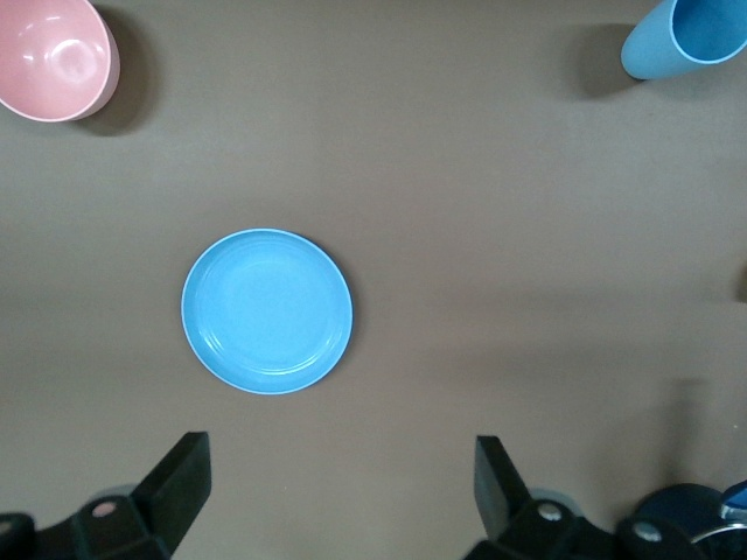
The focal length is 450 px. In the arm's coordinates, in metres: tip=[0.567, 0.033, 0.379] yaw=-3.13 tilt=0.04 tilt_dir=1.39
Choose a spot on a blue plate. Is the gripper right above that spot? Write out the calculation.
Blue plate: pixel (265, 298)
Where the gripper would land: (366, 282)
Offset right in the picture ~ -0.120 m
Offset up in the picture ~ -0.017 m
Picture right, in the arm's axes = (cos(yaw), sin(yaw)) = (cos(-3.13), sin(-3.13)) = (-1.000, -0.012)
Picture up, in the arm's axes = (-sin(yaw), cos(yaw)) = (0.012, -1.000)
Move = offset right * picture right + offset up * picture up = -0.120 * (-1.000, -0.012) + (-0.017) * (0.012, -1.000) = (0.120, 0.018) m
Target = tip + move = (0.567, 0.033) + (0.120, 0.018) = (0.687, 0.051) m
Length of the move = sqrt(0.120**2 + 0.018**2) = 0.121 m
Lined up (within 0.02 m)? 0.121 >= 0.02, so no
